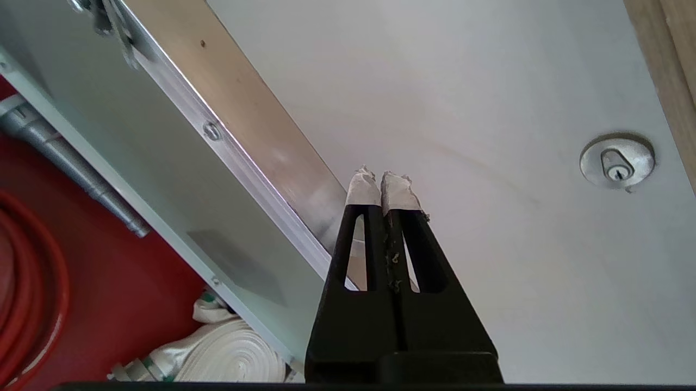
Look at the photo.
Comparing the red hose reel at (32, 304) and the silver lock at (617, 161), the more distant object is the red hose reel.
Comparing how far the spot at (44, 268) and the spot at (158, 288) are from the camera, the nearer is the spot at (44, 268).
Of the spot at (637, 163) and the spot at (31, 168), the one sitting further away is the spot at (31, 168).
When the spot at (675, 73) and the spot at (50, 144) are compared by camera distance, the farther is the spot at (50, 144).
